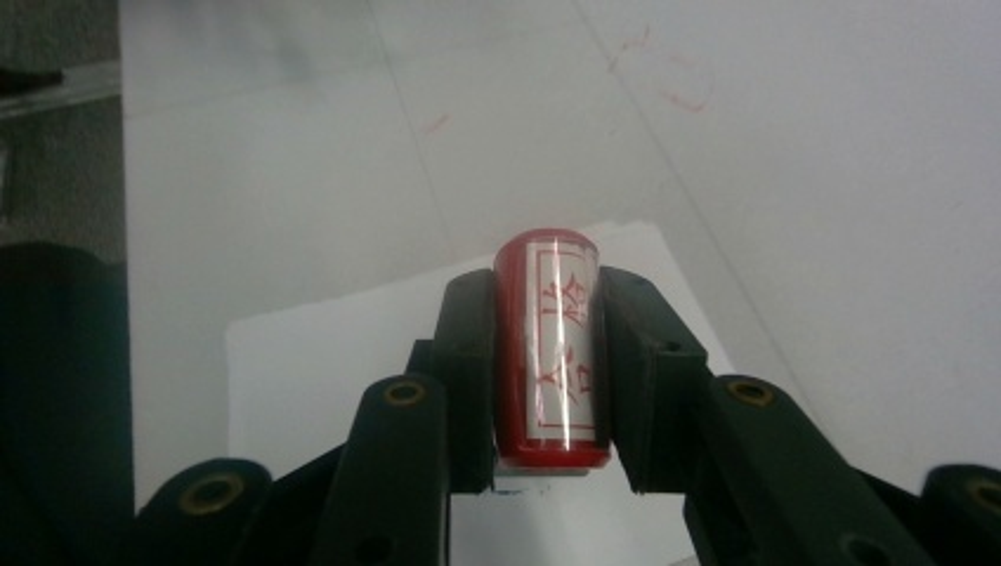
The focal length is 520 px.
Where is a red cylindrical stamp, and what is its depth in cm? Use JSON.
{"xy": [551, 418], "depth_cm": 8.3}
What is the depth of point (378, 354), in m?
0.162
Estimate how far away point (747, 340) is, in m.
0.169
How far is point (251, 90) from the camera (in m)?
0.207
